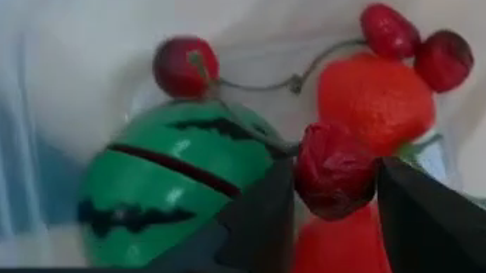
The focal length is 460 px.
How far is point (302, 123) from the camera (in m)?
0.177
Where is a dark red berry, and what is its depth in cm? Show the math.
Location: (334, 170)
Edges: (326, 218), (344, 128)
Span in the image = √((344 − 326)² + (218 − 128)²) = 92 px
Physical span ≈ 2.2 cm
Distance from the camera = focal length × physical span ÷ span in the image = 460 × 2.2 ÷ 92 = 11.0 cm
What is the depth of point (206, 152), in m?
0.122
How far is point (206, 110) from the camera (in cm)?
13.2
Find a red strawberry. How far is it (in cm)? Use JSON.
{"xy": [372, 102], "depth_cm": 14.7}
